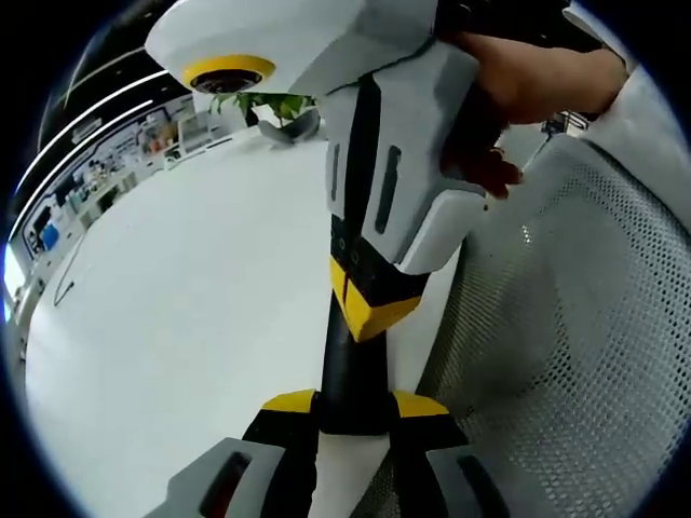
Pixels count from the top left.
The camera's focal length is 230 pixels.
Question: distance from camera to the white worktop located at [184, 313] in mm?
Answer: I'd estimate 161 mm.

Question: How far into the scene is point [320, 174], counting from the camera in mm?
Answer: Looks like 345 mm.

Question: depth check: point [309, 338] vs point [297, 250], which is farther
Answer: Point [297, 250] is deeper.

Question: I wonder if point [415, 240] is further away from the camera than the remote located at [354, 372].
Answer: nope

